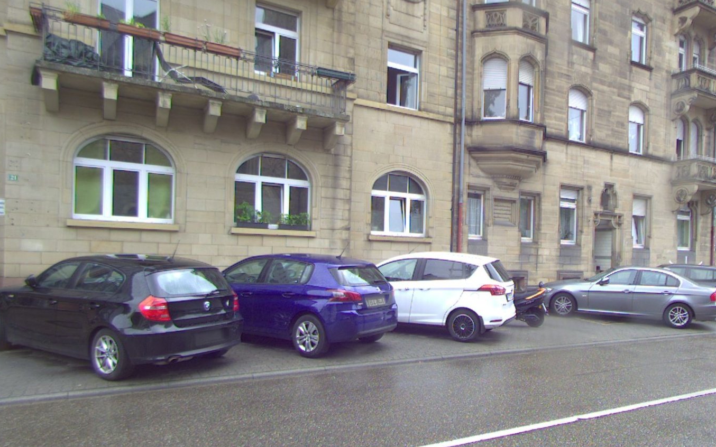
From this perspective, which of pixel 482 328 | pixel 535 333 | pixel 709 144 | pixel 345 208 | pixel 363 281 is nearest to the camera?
pixel 363 281

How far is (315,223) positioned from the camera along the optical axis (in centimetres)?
1414

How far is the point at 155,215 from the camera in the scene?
12.8m

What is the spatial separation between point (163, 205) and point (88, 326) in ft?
22.2

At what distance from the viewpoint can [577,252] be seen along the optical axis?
19.0 m

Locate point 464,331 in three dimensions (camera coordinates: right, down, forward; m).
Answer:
(1.94, 1.90, 9.27)

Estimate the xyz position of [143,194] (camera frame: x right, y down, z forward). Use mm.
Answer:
(-4877, -617, 12742)

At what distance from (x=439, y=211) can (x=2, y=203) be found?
1082 cm

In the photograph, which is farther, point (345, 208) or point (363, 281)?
point (345, 208)

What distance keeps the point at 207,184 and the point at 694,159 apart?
19.5 meters

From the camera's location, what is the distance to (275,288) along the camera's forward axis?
26.9 ft

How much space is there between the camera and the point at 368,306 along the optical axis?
8059 mm

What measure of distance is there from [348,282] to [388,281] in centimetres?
82

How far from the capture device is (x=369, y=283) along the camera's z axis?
8147 mm

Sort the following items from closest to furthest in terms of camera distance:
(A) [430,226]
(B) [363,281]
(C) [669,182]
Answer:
(B) [363,281]
(A) [430,226]
(C) [669,182]

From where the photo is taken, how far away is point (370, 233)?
15.2 m

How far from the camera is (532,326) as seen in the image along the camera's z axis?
10.9 meters

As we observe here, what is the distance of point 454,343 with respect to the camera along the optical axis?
355 inches

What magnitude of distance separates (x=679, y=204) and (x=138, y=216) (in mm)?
21890

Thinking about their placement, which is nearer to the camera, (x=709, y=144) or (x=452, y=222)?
(x=452, y=222)

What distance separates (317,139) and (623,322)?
29.6ft

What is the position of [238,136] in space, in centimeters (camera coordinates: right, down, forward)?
(-288, -204, 1334)

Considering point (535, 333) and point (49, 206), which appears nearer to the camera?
point (535, 333)
